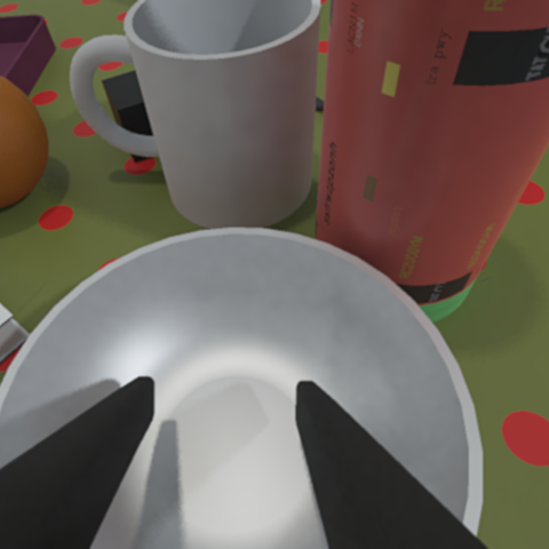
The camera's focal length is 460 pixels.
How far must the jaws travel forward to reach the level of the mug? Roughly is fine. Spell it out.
three centimetres
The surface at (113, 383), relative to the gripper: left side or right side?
left
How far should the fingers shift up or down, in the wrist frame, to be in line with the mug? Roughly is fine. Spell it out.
ten centimetres up
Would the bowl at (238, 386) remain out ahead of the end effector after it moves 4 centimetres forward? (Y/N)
N
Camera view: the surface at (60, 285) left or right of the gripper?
left
